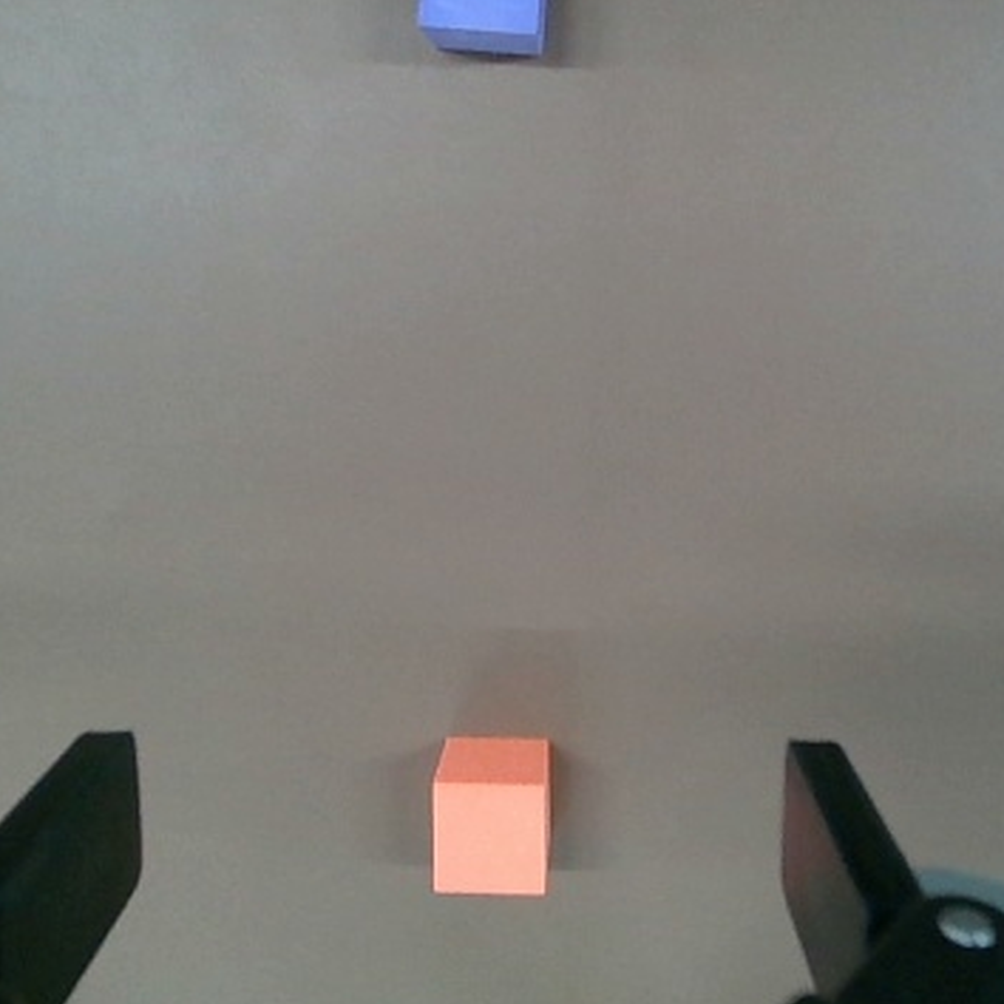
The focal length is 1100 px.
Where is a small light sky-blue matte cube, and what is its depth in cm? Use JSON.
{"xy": [483, 1], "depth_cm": 54.3}
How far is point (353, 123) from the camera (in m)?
0.608
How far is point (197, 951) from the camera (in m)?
0.665
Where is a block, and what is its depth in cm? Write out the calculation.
Location: (489, 775)
Endpoints: (490, 738), (490, 894)
Size in the image = 894 − 738 = 156 px
True size ≈ 8.2 cm
Depth = focal length × true size / size in the image = 1100 × 8.2 / 156 = 57.8 cm
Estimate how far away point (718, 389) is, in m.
0.617
